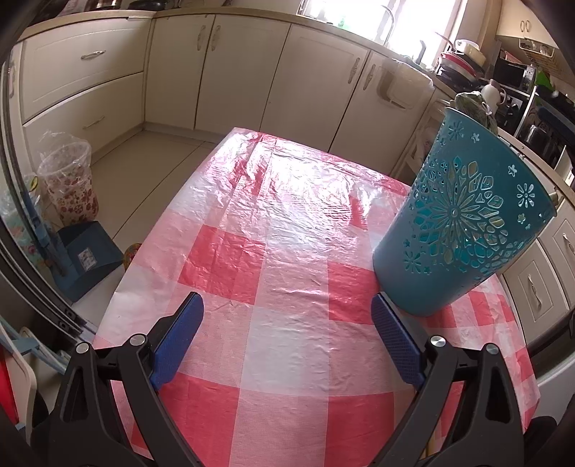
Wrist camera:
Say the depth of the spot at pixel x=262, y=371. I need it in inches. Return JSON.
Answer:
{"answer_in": 4.4}
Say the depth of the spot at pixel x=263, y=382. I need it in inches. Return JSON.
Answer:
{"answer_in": 4.2}
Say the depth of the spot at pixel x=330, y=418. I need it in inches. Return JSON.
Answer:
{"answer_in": 3.8}
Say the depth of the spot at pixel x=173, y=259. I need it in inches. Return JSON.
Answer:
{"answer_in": 5.5}
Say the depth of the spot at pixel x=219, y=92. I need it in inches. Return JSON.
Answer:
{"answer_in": 35.4}
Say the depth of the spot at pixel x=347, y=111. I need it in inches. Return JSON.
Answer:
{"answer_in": 35.5}
